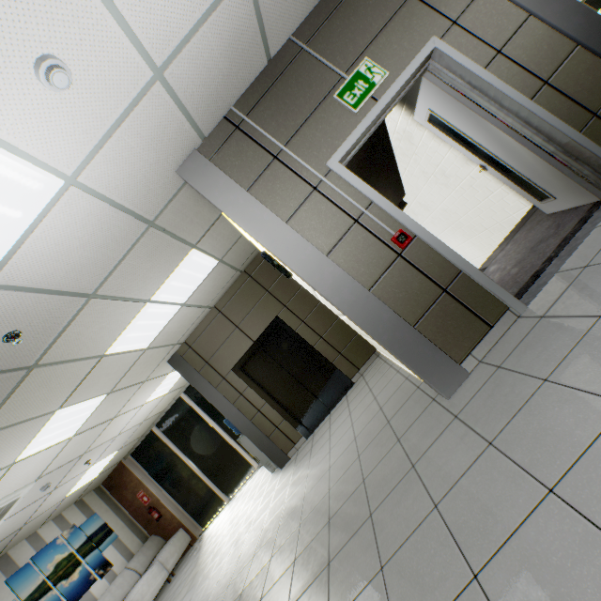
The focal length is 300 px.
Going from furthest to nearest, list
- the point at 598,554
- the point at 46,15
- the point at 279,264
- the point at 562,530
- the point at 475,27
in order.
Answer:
the point at 279,264 > the point at 475,27 > the point at 46,15 > the point at 562,530 > the point at 598,554

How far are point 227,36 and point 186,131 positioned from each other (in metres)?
0.81

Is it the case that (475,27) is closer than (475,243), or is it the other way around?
(475,27)

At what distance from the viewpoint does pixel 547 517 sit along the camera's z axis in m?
1.24

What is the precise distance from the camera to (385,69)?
284 centimetres

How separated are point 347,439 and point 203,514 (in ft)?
25.4

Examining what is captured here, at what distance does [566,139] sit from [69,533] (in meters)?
12.1

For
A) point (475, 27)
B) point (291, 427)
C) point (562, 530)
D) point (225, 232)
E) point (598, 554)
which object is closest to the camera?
point (598, 554)

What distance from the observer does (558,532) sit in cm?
117

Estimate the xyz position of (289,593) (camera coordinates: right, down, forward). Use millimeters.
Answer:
(-89, 2428, 2486)

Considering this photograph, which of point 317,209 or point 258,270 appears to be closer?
point 317,209

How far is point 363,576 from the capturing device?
1.90 metres

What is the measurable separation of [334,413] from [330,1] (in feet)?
18.9

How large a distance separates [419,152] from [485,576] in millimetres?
5854

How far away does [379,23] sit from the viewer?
2869mm

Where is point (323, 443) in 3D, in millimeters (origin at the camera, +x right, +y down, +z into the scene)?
(372, 2314, 4855)

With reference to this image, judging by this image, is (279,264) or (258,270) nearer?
(279,264)

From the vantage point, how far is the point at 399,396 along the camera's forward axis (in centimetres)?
355

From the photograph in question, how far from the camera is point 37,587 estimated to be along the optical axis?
6434 mm

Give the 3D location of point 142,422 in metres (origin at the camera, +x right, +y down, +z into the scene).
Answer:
(-4.34, 3.34, 8.24)

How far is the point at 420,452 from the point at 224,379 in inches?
187

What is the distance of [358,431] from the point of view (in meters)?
3.89

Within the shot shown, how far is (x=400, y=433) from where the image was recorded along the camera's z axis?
2869 mm
